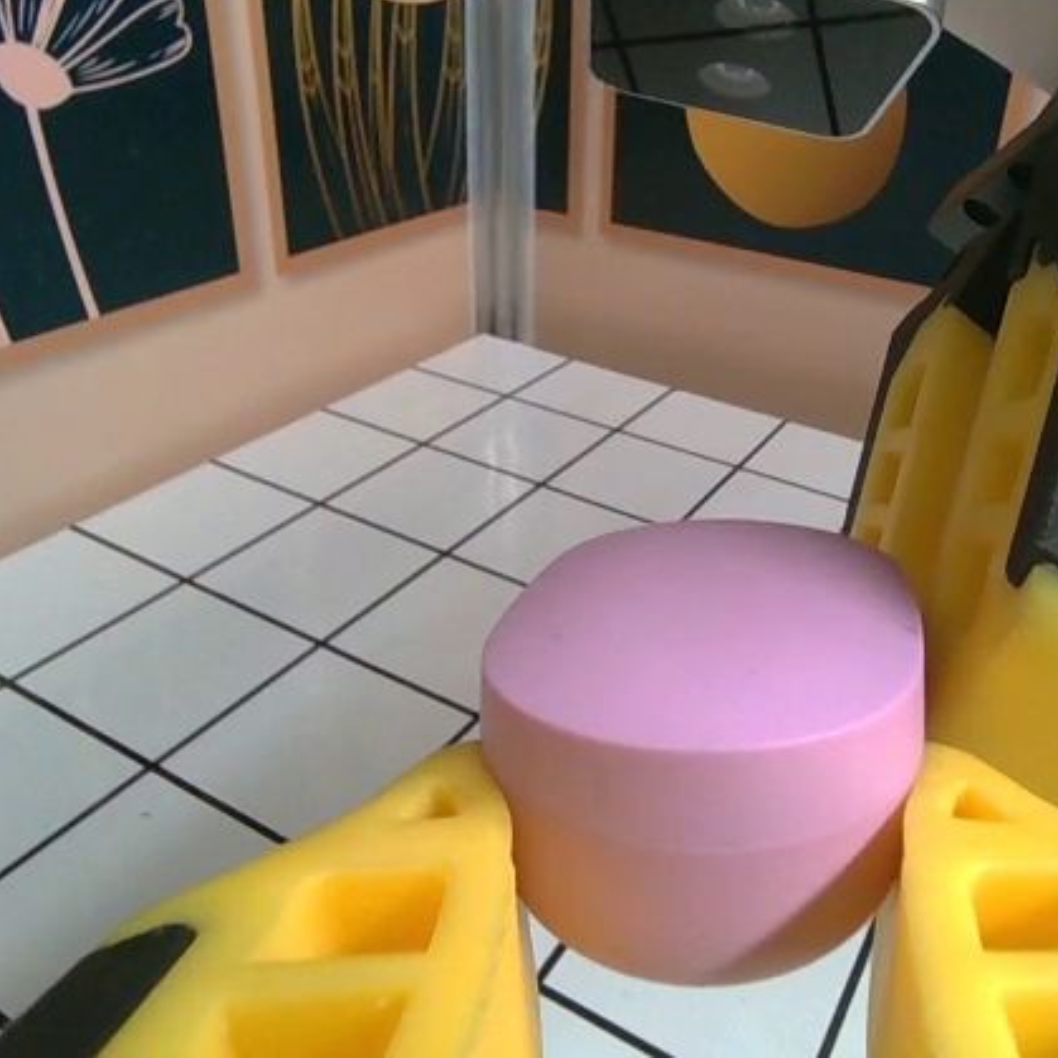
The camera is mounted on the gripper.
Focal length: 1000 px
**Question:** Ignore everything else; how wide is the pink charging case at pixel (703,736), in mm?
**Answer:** 36 mm

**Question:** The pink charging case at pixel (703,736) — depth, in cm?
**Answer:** 7.2 cm

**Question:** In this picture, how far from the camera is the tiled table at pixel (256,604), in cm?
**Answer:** 53.3 cm

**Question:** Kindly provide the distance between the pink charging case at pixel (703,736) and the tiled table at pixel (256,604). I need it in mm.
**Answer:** 518 mm

